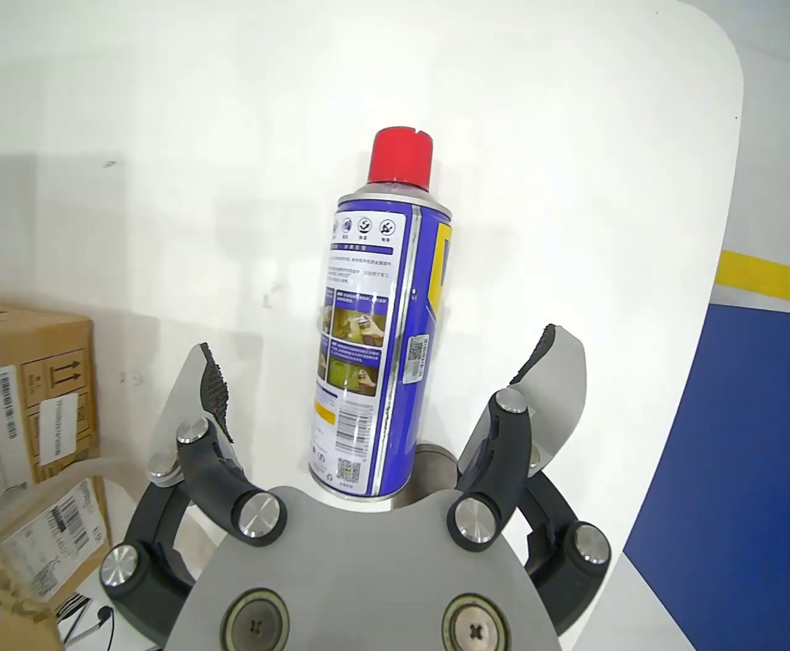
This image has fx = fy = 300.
Question: How long is the can at [370, 308]? Measure in inches.
Answer: 8

Question: What would you say the width of the can at [370, 308] is? Measure in inches.
Answer: 2

Question: Depth reading at the can at [370, 308]? Measure in inches.
Answer: 5

